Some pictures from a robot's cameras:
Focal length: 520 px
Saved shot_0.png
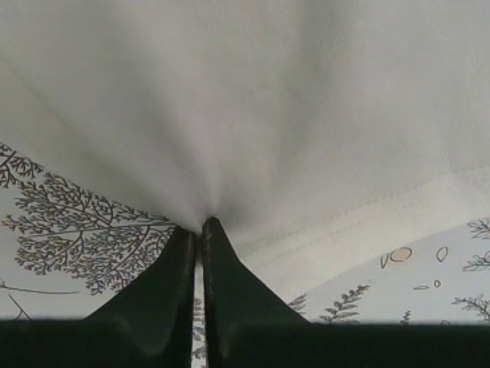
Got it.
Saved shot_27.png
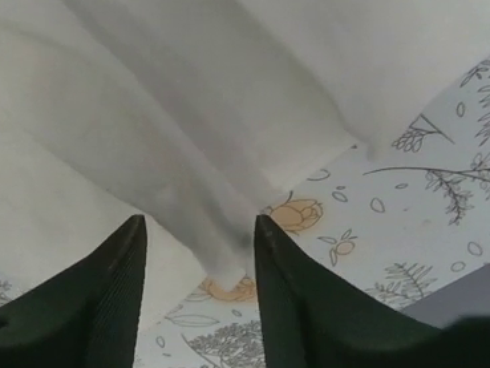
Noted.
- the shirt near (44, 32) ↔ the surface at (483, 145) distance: 0.15 m
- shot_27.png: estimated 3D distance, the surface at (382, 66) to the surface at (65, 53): 0.09 m
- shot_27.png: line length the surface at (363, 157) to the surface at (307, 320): 0.11 m
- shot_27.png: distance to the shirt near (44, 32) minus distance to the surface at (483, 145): -0.06 m
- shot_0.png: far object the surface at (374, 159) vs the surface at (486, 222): The surface at (486, 222)
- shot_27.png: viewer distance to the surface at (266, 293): 0.12 m
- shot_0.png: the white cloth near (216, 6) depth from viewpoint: 0.10 m
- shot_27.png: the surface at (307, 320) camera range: 0.08 m
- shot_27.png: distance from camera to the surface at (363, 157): 0.18 m
